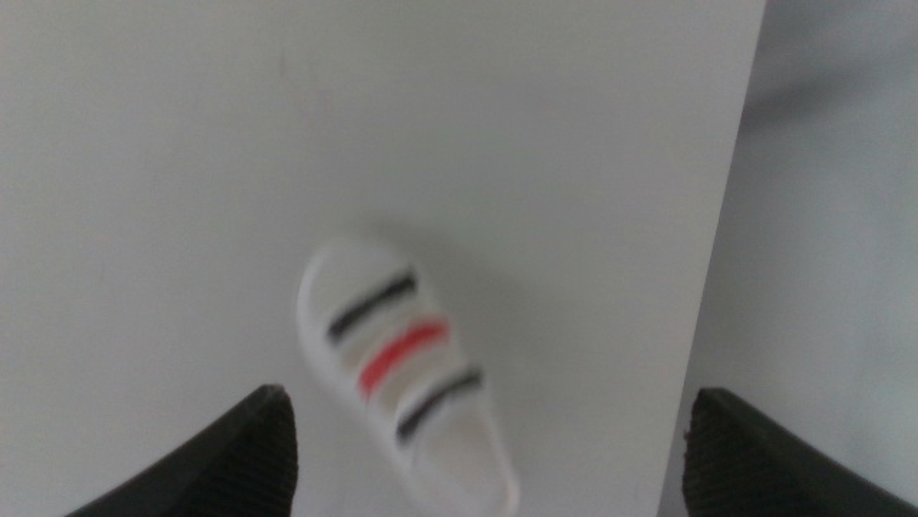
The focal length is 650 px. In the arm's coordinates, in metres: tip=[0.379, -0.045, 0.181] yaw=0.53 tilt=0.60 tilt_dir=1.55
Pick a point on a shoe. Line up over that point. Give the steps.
Shoe: at (402, 369)
Going straight down, the gripper lands at: (357, 397)
Gap right in the picture ≈ 0.014 m
Gap up in the picture ≈ 0.010 m
Picture right, in the arm's axes = (cos(yaw), sin(yaw)) = (cos(0.53), sin(0.53)) = (0.863, 0.506)
Picture up, in the arm's axes = (-sin(yaw), cos(yaw)) = (-0.506, 0.863)
Move = gap right × picture right + gap up × picture up = 0.014 × (0.863, 0.506) + 0.010 × (-0.506, 0.863) = (0.007, 0.016) m
New position = tip + move = (0.379, -0.045) + (0.007, 0.016) = (0.386, -0.029) m
Distance to move = √(0.007² + 0.016²) = 0.017 m
Already lined up (within 0.02 m)? 0.017 < 0.02, so yes
